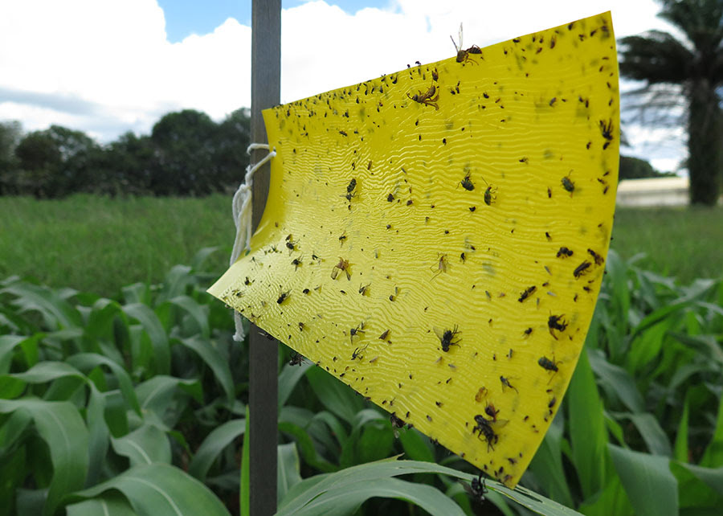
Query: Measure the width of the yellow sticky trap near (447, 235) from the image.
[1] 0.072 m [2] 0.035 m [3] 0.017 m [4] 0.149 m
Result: [4]
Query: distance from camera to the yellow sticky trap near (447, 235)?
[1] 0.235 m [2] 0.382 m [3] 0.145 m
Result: [1]
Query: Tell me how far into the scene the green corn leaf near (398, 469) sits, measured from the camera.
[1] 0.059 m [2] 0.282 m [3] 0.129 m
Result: [2]
